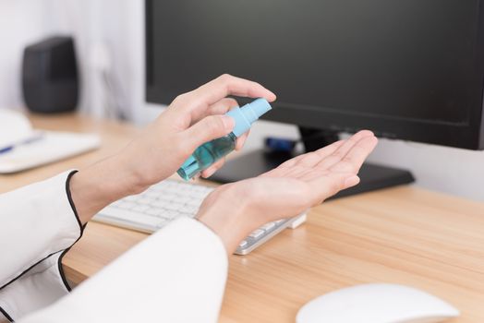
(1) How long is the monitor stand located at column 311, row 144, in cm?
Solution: 23.8 cm
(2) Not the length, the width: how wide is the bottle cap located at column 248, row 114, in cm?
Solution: 2.0 cm
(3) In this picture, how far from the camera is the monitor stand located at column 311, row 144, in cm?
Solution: 124.0 cm
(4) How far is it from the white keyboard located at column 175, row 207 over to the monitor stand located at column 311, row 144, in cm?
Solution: 25.4 cm
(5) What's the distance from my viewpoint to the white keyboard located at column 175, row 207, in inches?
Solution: 41.9 in
